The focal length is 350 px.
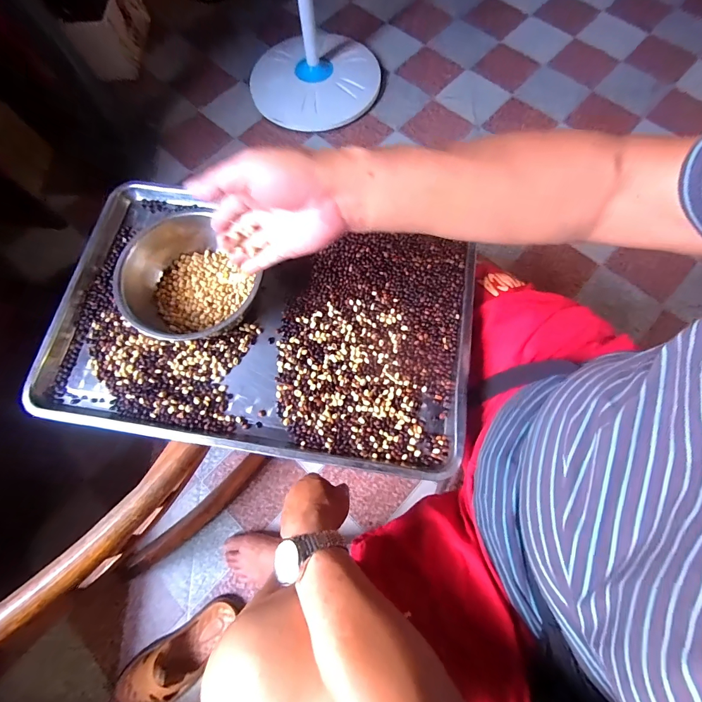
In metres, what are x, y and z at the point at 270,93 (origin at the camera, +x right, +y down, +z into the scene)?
(-0.275, -0.883, 1.211)

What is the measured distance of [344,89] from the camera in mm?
1173

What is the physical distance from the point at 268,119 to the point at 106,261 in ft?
2.97

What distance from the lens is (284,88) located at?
1203mm

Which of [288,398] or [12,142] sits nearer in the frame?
[288,398]

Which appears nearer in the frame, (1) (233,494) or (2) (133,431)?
(2) (133,431)

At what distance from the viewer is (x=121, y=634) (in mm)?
760

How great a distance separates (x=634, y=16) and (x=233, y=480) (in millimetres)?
2358

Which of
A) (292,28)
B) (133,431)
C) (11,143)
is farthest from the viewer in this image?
(292,28)

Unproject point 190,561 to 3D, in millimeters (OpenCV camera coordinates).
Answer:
(-354, 466, 779)

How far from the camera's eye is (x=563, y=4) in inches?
54.33

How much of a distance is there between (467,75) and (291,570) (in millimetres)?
1530

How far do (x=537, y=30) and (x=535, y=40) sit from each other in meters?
0.04

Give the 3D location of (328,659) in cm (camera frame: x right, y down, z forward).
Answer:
(-1.9, 26.3, 30.1)

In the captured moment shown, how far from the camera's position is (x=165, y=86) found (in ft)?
4.00

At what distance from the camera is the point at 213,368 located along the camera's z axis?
498 mm

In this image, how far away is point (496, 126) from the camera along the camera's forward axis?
120.9 cm

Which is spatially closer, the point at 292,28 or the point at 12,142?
the point at 12,142

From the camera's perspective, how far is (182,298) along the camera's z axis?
1.691ft

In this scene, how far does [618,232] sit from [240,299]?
448 millimetres

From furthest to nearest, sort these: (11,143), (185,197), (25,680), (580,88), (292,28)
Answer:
(292,28), (580,88), (11,143), (25,680), (185,197)

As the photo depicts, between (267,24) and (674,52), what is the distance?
1492mm

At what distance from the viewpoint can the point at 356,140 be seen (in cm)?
116.8
